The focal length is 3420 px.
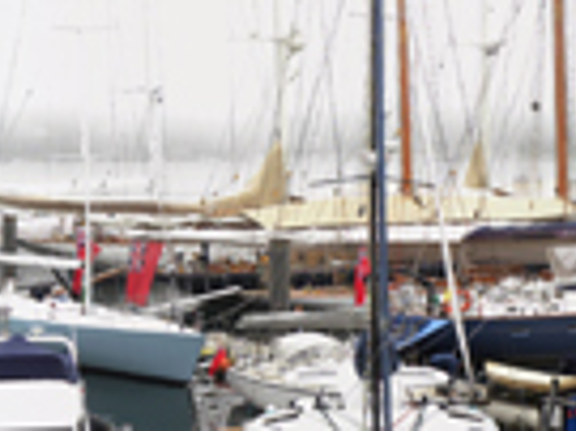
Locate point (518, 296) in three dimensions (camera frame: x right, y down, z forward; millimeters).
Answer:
(2212, 797, 34561)

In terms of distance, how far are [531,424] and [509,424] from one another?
0.17 meters

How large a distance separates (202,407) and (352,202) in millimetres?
19408

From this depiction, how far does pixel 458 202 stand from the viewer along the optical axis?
46441 millimetres

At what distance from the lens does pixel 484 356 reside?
105 feet

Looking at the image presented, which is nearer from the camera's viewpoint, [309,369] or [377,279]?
[377,279]

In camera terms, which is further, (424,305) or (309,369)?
(424,305)

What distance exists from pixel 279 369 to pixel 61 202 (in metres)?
29.7

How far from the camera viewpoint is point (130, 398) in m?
30.7

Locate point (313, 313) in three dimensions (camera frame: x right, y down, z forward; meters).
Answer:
(0.26, 1.08, 38.33)

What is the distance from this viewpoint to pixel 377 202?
907 inches

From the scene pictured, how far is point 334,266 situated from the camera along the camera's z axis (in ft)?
139

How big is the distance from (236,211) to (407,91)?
11.3 m

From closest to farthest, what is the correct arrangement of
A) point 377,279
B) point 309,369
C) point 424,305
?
point 377,279 → point 309,369 → point 424,305

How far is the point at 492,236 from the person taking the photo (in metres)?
44.4

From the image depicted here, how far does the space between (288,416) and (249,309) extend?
17.9 metres

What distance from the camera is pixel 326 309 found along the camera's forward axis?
127 ft

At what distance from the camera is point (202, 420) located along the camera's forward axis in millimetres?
29541

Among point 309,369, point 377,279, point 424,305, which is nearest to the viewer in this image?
point 377,279

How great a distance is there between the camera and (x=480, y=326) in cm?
3196

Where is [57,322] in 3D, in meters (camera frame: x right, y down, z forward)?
(-2.15, 1.00, 32.27)

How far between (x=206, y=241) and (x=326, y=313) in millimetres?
6579
